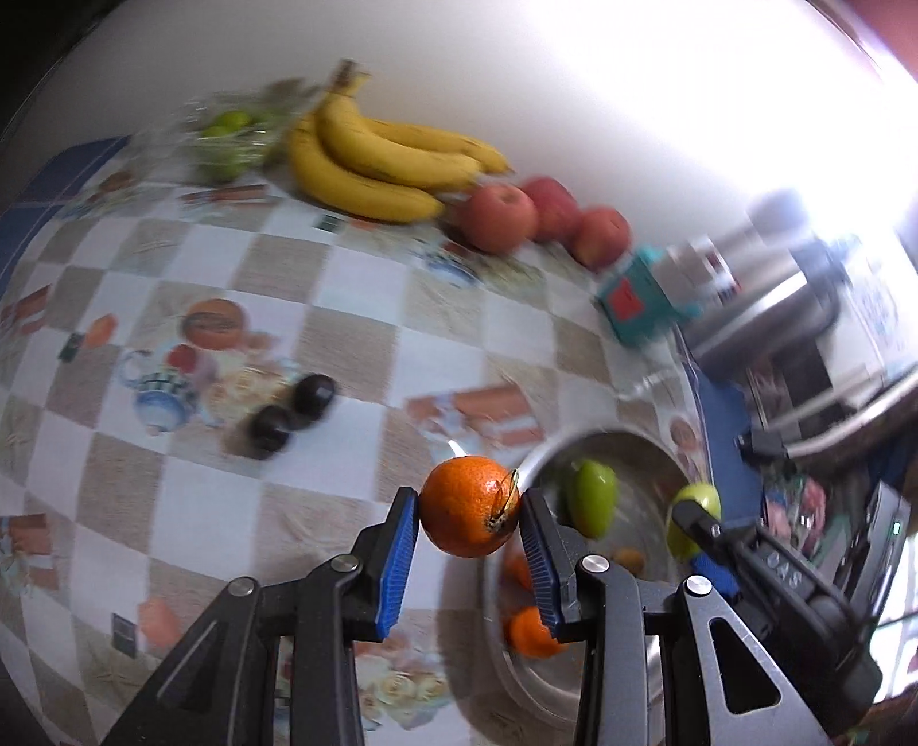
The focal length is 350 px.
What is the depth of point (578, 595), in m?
0.070
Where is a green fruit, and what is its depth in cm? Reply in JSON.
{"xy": [591, 496], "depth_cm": 21.7}
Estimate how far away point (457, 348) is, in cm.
25.5
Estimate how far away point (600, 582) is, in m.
0.068
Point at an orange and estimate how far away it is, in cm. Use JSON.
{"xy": [470, 498], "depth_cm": 10.5}
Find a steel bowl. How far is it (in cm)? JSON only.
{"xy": [546, 687], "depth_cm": 17.3}
